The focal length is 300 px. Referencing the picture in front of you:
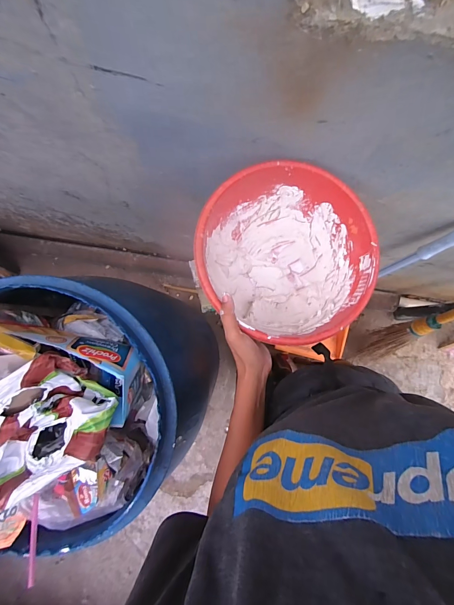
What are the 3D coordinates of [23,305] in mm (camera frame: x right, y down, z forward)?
(-348, 6, 516)

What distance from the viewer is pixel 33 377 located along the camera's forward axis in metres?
0.381

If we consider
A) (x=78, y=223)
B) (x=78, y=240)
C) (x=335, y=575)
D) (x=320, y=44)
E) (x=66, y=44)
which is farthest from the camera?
(x=78, y=240)

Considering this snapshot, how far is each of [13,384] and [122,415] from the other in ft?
0.466

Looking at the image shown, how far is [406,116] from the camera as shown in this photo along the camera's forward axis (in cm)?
33.7

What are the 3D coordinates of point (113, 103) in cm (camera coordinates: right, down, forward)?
(-15.0, -26.2, 39.7)

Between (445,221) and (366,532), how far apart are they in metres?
0.580

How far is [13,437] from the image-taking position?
411 millimetres

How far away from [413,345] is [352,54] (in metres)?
1.288

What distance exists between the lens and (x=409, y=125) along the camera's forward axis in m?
0.347

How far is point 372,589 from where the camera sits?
160 millimetres

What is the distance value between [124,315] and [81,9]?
0.342m

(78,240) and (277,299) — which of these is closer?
(277,299)

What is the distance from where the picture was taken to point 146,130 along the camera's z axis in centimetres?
44.8

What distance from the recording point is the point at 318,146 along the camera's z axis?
16.42 inches

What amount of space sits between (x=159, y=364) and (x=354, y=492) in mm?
310

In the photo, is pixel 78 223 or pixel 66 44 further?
pixel 78 223

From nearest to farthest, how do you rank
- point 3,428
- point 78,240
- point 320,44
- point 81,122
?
point 320,44
point 3,428
point 81,122
point 78,240

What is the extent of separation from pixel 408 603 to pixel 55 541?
47.2cm

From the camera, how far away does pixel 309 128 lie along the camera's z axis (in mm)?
381

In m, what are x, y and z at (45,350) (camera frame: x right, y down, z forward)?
(-0.243, 0.065, 0.404)

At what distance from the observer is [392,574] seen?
16.0 centimetres

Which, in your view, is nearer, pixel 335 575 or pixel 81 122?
pixel 335 575
